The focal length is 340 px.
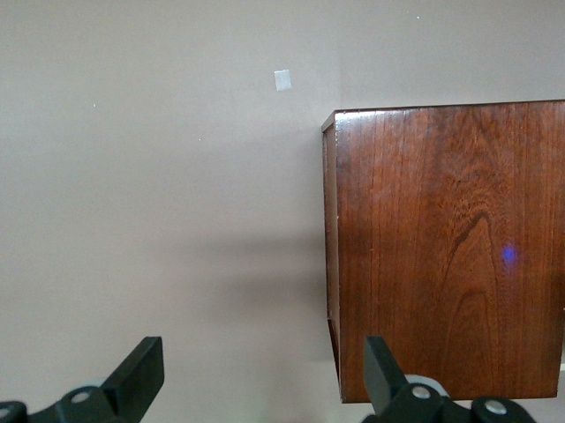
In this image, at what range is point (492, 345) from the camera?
0.393 metres

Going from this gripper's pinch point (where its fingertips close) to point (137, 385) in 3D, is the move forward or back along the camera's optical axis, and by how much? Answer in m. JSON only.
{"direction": "back", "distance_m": 0.040}

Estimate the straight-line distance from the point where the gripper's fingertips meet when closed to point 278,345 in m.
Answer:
0.494

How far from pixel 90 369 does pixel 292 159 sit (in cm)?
55.1

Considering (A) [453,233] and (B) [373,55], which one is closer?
(A) [453,233]

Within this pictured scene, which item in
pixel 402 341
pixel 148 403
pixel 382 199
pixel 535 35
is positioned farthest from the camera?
pixel 535 35

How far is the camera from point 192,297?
61.3 cm

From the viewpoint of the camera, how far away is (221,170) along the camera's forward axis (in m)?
0.571

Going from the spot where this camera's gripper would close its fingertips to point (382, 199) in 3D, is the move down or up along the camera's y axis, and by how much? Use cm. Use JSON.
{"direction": "up", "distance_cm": 7.9}

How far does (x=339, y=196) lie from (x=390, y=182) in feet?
0.183

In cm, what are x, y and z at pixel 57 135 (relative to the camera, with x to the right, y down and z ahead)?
(-38.1, -13.4, 56.8)

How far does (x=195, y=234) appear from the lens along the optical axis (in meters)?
0.592

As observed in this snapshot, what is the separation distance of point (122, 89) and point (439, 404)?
60.7 cm

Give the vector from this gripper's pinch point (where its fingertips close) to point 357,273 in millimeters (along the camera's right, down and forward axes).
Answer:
(91, 3, 217)

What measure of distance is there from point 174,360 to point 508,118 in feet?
2.107

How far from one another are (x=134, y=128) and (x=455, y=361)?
57.3 cm

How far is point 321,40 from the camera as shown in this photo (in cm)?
53.2

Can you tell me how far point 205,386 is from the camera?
0.645 metres

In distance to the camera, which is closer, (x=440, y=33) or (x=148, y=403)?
(x=148, y=403)

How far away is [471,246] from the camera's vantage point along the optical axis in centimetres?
37.2

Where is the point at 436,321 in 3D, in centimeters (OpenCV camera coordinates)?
(17.3, 12.2, 39.0)

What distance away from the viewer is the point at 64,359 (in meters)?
0.643

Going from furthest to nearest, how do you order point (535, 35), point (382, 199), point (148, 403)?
point (535, 35), point (382, 199), point (148, 403)

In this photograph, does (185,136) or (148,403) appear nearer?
(148,403)

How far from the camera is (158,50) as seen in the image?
21.26 inches

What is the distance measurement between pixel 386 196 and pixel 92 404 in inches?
12.62

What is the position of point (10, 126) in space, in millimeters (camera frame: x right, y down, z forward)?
(-460, -149, 567)
